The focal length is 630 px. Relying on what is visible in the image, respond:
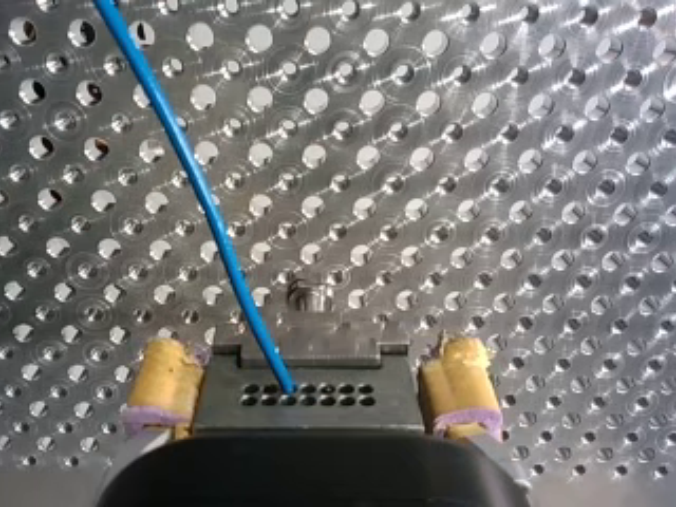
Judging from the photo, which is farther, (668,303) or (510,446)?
(510,446)

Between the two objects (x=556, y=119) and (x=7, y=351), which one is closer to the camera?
(x=556, y=119)

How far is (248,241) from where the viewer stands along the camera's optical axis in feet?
0.814

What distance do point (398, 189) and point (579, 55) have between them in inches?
2.99

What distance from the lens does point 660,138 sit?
24.0 cm

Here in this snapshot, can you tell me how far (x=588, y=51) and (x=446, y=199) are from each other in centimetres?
6.9

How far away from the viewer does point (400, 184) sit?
0.243 metres

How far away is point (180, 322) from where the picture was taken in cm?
26.2

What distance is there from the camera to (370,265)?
25.5cm

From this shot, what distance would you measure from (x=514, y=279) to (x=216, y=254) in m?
0.121

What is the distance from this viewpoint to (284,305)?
0.856ft

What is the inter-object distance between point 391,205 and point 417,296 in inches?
1.63

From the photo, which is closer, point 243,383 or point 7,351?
point 243,383

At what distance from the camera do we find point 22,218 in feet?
0.791

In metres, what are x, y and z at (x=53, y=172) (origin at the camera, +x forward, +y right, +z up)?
(0.233, -0.106, 0.030)

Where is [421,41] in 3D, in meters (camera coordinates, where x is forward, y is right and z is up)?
(0.221, 0.028, 0.072)

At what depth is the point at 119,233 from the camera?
0.802 ft

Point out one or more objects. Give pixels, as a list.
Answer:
- cable [193, 180]
- black connector block [311, 387]
